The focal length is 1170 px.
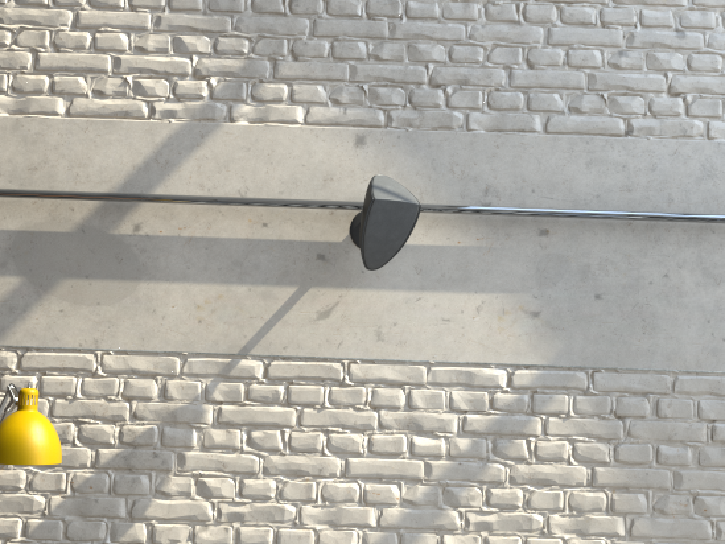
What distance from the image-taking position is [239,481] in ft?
12.7

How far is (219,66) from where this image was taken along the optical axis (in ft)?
13.1

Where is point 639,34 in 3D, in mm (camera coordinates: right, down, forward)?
(951, -812, 3948)

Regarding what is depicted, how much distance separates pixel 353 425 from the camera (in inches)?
152

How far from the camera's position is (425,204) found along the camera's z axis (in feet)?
12.7

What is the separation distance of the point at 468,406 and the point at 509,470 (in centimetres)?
25

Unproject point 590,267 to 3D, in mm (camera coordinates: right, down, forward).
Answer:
(763, -16, 3881)

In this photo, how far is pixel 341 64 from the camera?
3.98 m

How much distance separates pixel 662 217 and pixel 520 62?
710 mm

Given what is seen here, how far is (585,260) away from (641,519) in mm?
860

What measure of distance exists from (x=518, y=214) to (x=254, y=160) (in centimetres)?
91

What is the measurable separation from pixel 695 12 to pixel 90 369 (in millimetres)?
2375

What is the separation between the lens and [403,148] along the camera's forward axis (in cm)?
394

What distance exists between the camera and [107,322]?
392cm

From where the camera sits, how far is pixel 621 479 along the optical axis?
3812 mm

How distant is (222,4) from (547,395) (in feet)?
5.66

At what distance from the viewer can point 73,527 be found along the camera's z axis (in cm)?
386

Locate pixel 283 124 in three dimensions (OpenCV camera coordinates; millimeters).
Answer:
(-268, -501, 3964)
